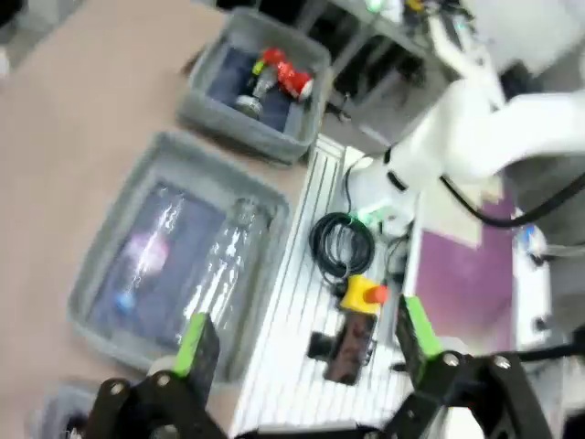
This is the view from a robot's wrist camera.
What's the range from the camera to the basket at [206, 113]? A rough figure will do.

48 centimeters

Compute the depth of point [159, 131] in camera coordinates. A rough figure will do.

39 centimeters

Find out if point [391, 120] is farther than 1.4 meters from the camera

yes

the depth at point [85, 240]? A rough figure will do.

39 centimeters

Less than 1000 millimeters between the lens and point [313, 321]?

yes

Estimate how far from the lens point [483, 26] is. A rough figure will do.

231 centimeters

